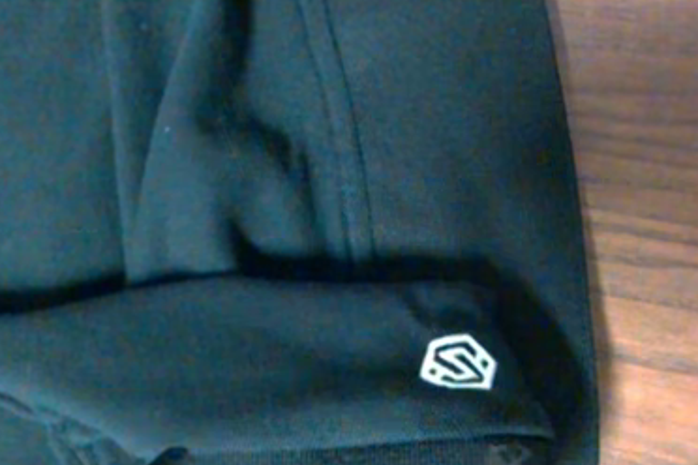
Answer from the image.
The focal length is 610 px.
true width of the white logo at (x=460, y=366): 1.9cm
3D dist the white logo at (x=460, y=366) to the black trousers at (x=160, y=173): 10.6cm
